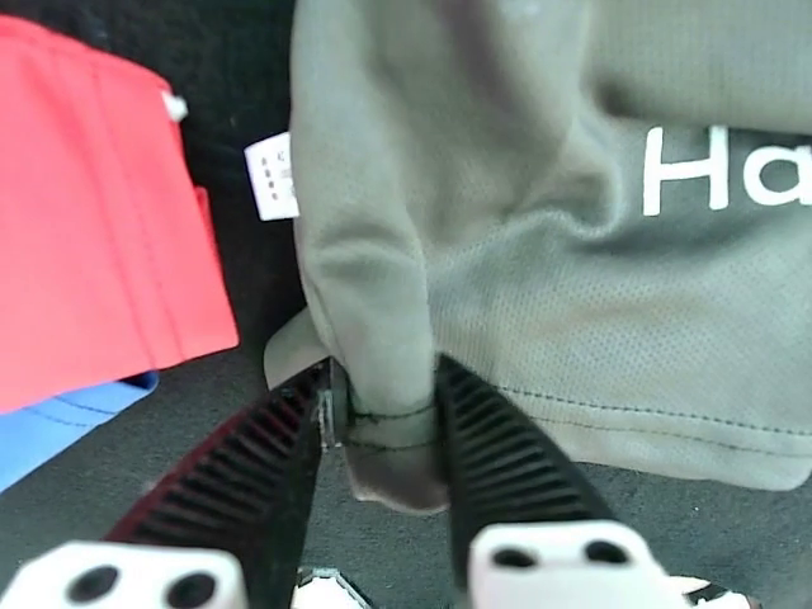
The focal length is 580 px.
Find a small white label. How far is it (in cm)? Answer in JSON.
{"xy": [270, 175], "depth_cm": 12.9}
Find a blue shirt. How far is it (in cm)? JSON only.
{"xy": [64, 425], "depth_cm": 12.8}
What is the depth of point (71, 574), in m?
0.070
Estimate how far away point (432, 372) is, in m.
0.120
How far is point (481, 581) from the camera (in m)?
0.072
